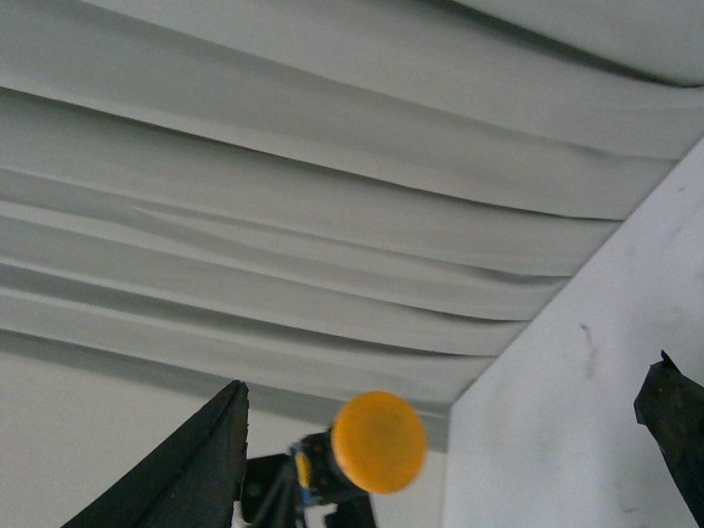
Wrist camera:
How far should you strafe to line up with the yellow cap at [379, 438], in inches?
Left by 0.4in.
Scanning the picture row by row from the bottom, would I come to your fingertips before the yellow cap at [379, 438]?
No.
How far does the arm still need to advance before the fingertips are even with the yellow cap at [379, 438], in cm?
~5.2cm.
